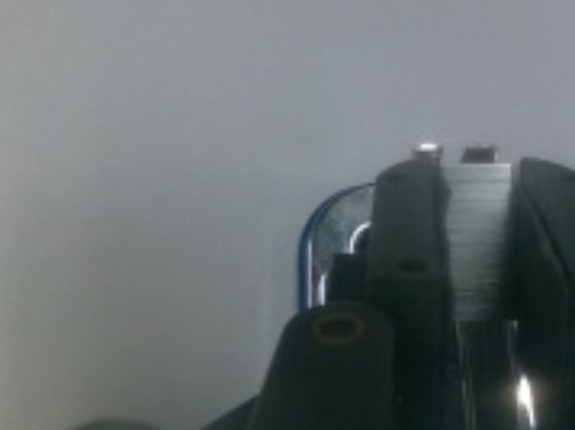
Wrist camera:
Q1. please estimate depth for the surface at (178, 46)
(in cm) A rough figure will do.
A1. 18 centimeters

Q2. Depth difference? the surface at (502, 59) vs. the surface at (432, 223). (in cm) A rough figure will do.
A2. 8 centimeters

Q3. Of the two, the surface at (335, 43) and the surface at (412, 300), which one is farther back?
A3. the surface at (335, 43)

Q4. how far the surface at (502, 59) from the surface at (432, 223)
(in cm) A rough figure will do.
A4. 9 centimeters

Q5. i need the depth for the surface at (348, 149)
(in cm) A rough figure will do.
A5. 16 centimeters

Q6. Please tell me the depth of the surface at (236, 24) as seen from the camera. (in cm) A rough figure will do.
A6. 18 centimeters

Q7. Now find how far the surface at (178, 46) is from the surface at (412, 300). (in cm) A rough figure will do.
A7. 12 centimeters

